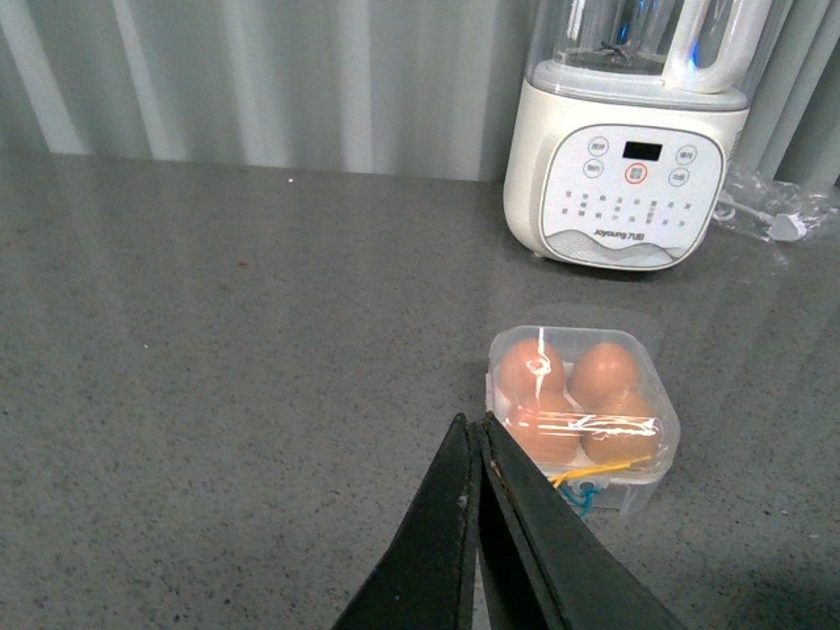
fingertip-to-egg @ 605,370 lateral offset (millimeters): right: 104
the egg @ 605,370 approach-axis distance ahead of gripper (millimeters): 183
